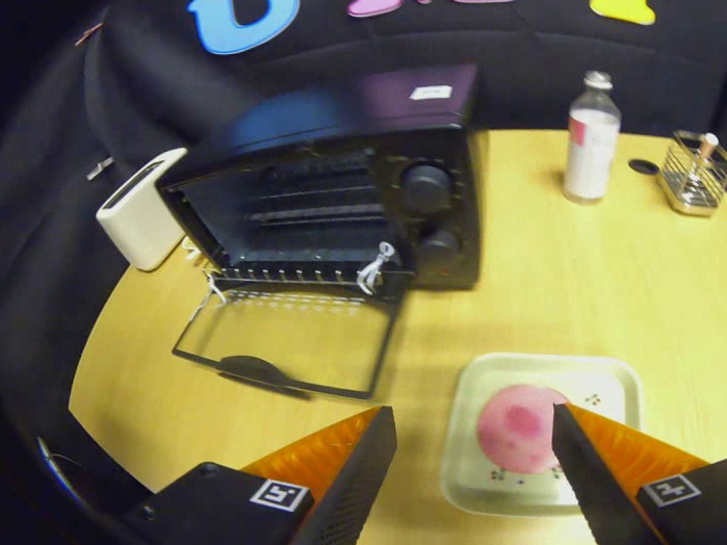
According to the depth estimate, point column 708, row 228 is 0.266 meters from the camera.
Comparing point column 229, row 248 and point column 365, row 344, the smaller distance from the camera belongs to point column 365, row 344.
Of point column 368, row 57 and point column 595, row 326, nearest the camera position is point column 595, row 326.
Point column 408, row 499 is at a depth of 0.207 meters.
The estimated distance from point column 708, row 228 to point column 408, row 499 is 0.500 meters.
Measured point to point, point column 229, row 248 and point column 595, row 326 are 0.449 meters apart.
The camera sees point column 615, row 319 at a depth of 0.247 meters.
